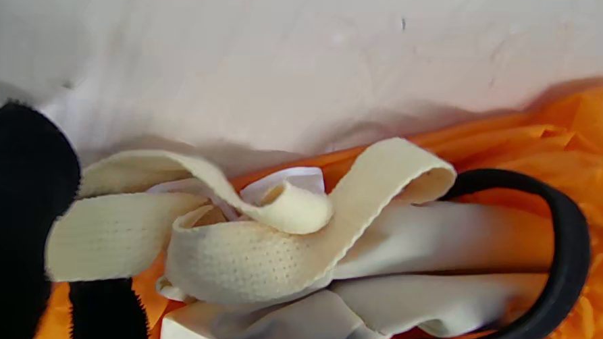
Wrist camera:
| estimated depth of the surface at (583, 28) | 14.4 cm. |
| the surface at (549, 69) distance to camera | 15.3 cm. |
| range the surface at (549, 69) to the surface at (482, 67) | 3.3 cm. |
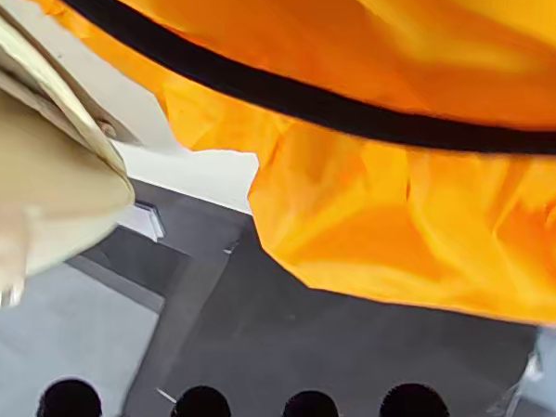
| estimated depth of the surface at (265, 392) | 53.0 cm. |
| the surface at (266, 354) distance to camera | 54.7 cm. |
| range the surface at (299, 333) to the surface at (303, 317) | 1.9 cm. |
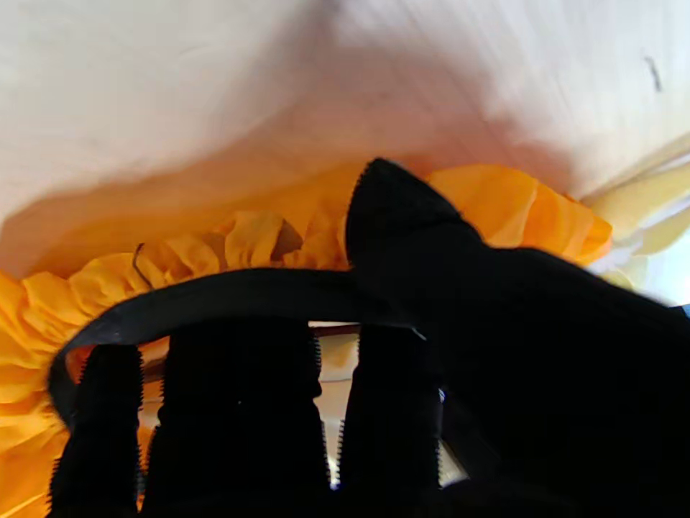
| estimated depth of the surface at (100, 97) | 8.7 cm. |
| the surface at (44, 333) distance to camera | 11.8 cm. |
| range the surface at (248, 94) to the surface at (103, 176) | 5.4 cm. |
